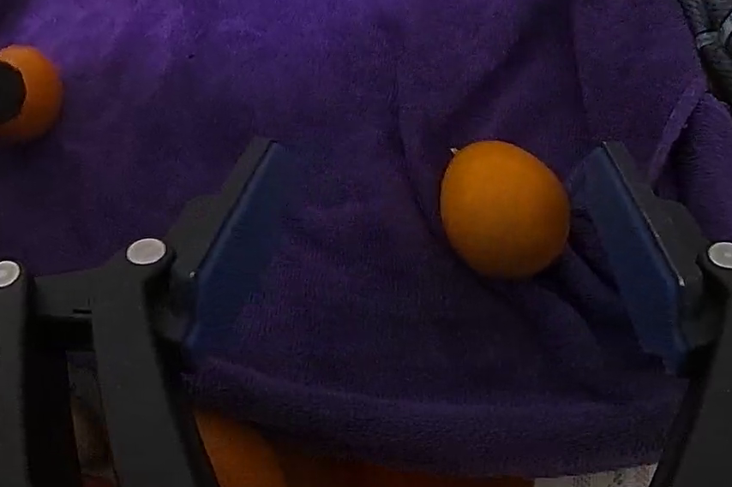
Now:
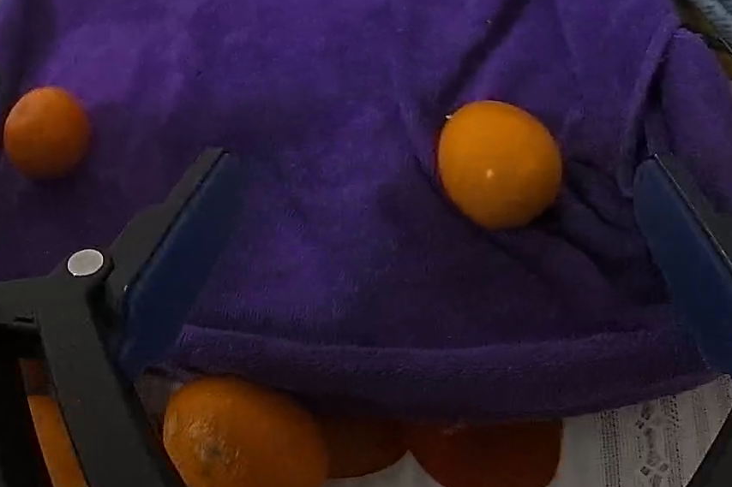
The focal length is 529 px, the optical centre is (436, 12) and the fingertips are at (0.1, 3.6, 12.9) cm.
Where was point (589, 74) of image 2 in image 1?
[603, 124]
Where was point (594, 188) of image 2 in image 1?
[593, 244]
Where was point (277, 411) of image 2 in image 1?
[238, 440]
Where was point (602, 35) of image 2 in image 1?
[622, 86]
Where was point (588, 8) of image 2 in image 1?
[610, 55]
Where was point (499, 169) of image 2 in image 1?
[502, 213]
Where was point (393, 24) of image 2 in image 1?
[401, 38]
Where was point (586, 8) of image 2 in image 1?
[608, 54]
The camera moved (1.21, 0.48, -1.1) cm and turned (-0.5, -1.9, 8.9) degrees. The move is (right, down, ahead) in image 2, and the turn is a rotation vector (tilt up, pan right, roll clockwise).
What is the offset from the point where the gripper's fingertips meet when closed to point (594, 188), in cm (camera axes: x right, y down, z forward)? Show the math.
In image 1: (593, 244)
Lens distortion: too large to triangulate
Depth by eye ≈ 13.8 cm
Right of the camera ≈ 4.4 cm
Down from the camera ≈ 4.9 cm
Offset = (right, down, depth) - fingertips = (4.4, 4.9, 13.8) - (0.1, 3.6, 12.9) = (4.3, 1.3, 0.9) cm
Between the fingers? maybe
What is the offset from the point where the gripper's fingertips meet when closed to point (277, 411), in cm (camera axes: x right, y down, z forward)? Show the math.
In image 1: (238, 440)
Lens distortion: too large to triangulate
Depth by eye ≈ 8.8 cm
Right of the camera ≈ -3.5 cm
Down from the camera ≈ 8.8 cm
Offset = (right, down, depth) - fingertips = (-3.5, 8.8, 8.8) - (0.1, 3.6, 12.9) = (-3.6, 5.2, -4.1) cm
Between the fingers? no
